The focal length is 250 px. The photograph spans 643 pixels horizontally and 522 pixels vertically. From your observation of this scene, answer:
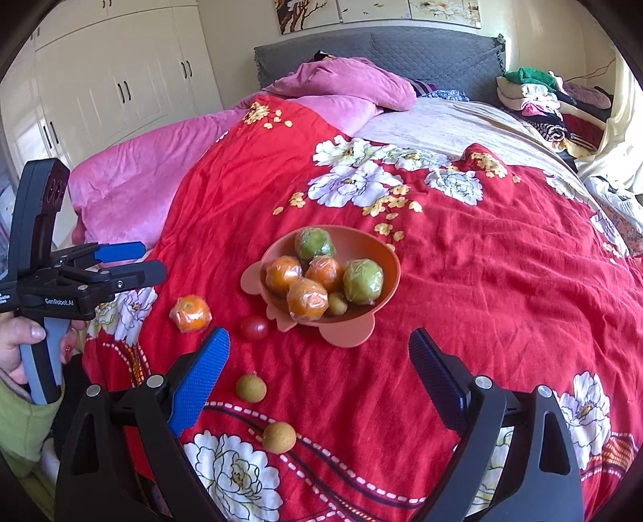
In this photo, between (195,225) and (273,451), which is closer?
(273,451)

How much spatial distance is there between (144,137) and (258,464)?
0.61 meters

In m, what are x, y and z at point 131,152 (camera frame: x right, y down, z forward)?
(-0.408, -0.245, 0.382)

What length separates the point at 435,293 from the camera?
221mm

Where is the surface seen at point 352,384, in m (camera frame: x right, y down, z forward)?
(0.027, 0.096, 0.180)

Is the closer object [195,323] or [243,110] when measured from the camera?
[195,323]

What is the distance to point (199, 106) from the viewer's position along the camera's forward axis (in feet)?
6.84

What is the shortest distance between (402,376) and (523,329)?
0.431 feet

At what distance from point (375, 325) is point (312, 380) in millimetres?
73

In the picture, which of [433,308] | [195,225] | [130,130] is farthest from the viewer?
[130,130]

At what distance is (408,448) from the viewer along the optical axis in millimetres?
132

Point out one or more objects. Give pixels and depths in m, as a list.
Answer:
- orange bowl (381, 248): 0.264 m
- red tomato (254, 327): 0.224 m

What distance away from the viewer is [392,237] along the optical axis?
0.30 meters

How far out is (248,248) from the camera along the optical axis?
0.31m

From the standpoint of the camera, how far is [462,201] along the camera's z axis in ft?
1.06

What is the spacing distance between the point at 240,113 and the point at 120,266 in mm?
498

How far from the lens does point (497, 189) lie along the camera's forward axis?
32.4cm

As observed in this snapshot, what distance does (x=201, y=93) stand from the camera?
6.619 ft
